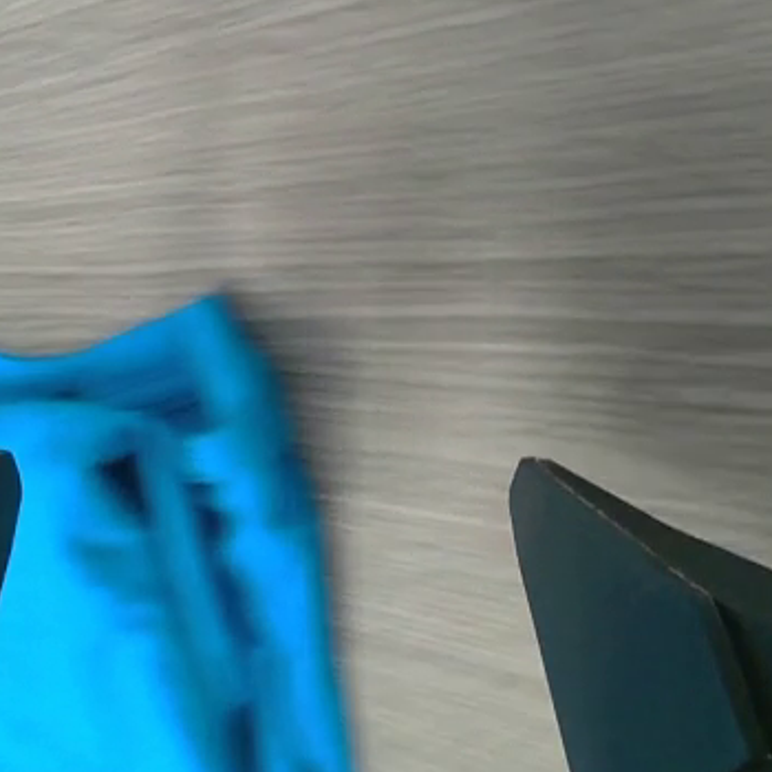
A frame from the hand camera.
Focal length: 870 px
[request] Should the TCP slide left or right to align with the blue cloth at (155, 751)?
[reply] Left
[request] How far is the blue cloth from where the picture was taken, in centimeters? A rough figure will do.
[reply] 21 centimeters
